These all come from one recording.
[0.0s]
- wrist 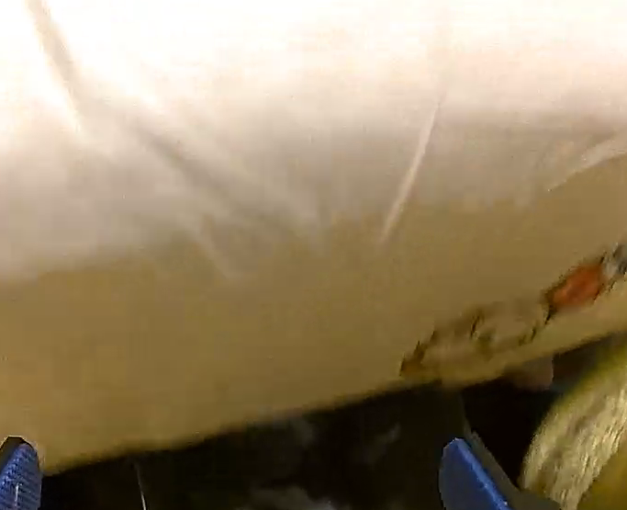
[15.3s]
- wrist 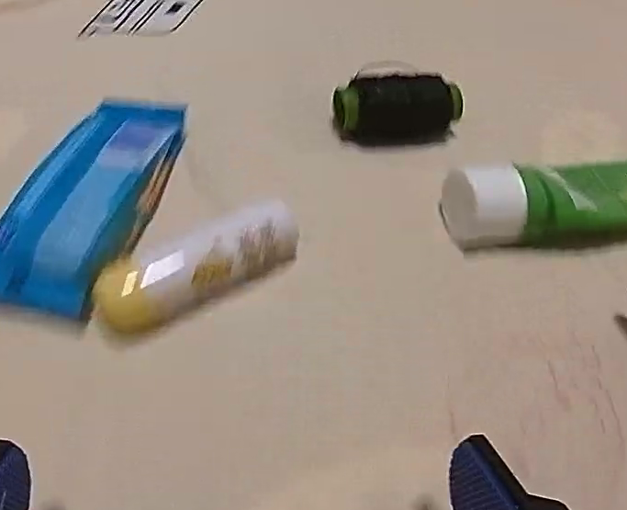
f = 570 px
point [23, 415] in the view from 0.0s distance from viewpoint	17.6 cm.
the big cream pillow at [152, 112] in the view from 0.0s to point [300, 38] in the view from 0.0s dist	3.5 cm.
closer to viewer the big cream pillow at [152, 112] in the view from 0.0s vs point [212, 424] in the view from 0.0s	The big cream pillow at [152, 112] in the view from 0.0s.
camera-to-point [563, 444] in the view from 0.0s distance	37.2 cm.
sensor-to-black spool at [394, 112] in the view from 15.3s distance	22.1 cm.
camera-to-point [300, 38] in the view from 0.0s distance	11.5 cm.
